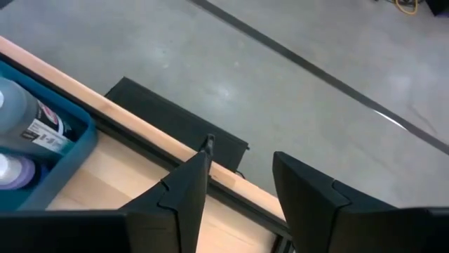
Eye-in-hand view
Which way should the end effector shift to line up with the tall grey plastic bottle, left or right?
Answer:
Left.
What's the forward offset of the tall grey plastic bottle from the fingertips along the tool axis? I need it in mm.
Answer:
86 millimeters.
